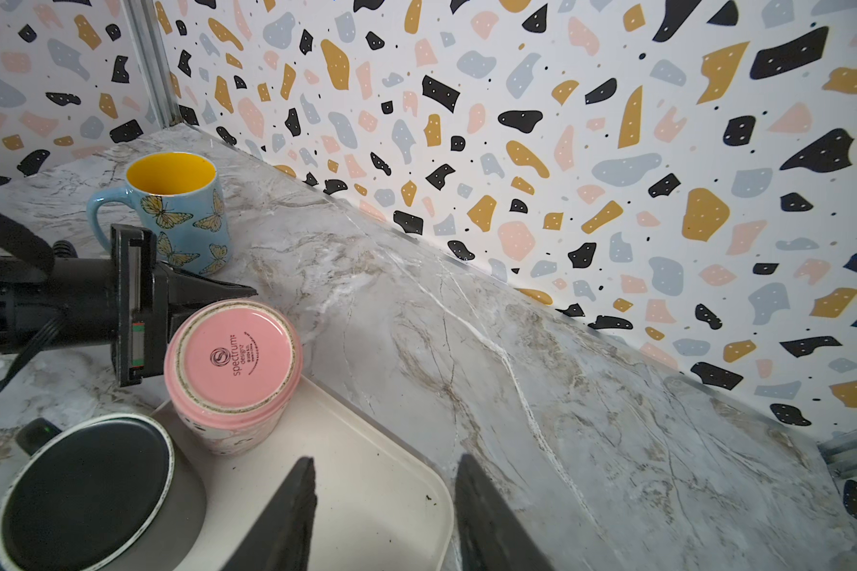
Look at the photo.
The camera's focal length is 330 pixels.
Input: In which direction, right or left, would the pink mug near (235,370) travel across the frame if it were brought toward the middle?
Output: right
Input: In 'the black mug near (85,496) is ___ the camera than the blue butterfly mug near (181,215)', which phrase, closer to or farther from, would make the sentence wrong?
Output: farther from
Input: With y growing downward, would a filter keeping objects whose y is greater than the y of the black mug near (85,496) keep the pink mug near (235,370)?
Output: no
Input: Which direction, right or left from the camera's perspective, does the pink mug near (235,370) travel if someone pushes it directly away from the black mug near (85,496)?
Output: right
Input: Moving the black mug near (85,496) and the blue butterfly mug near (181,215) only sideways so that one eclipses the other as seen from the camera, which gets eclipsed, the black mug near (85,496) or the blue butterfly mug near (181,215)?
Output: the blue butterfly mug
